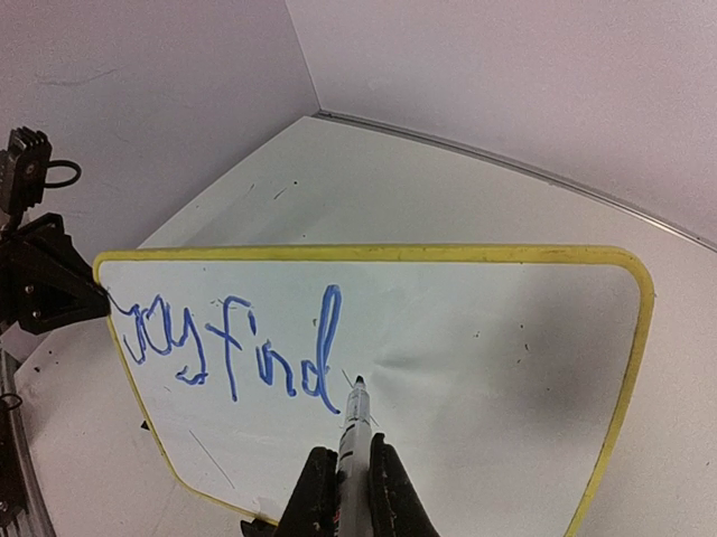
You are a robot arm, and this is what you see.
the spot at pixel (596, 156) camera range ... 0.40 m
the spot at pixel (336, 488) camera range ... 0.07 m
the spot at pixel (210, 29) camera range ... 0.51 m
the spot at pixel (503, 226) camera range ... 0.41 m
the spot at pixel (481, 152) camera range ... 0.53 m
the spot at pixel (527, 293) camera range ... 0.13 m
